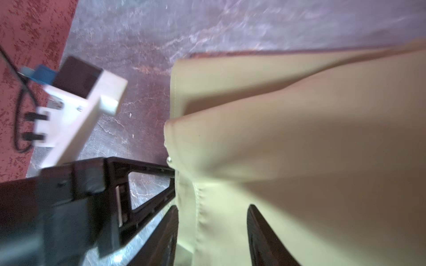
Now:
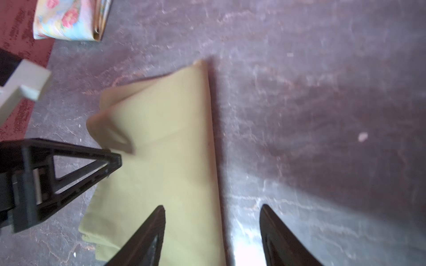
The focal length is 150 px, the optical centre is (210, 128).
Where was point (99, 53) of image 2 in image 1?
[162, 11]
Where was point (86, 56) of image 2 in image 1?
[138, 13]
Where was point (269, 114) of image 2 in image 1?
out of view
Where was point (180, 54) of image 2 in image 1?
[336, 31]
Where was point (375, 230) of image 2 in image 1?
out of view
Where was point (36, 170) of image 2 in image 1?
moved
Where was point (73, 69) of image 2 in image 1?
[115, 31]
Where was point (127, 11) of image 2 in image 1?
out of view
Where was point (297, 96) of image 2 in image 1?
out of view
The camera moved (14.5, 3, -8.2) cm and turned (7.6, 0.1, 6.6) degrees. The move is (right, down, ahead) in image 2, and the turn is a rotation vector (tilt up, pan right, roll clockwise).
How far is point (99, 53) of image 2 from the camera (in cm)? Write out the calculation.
In image 1: (162, 11)
Lens distortion: small, but non-square pixels can throw off triangulation
Depth ≈ 31.0 cm
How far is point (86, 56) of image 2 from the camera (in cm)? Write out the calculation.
In image 1: (138, 13)
Lens distortion: small, but non-square pixels can throw off triangulation
Depth ≈ 32.8 cm
